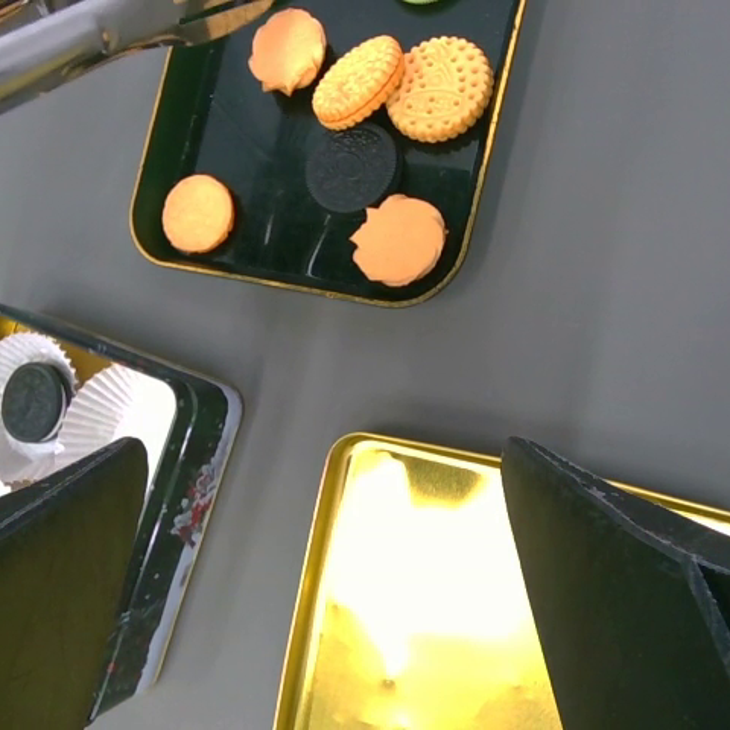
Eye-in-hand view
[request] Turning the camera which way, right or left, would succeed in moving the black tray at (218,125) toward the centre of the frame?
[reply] left
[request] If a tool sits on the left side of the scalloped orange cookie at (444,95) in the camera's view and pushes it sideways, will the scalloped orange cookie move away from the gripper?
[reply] yes
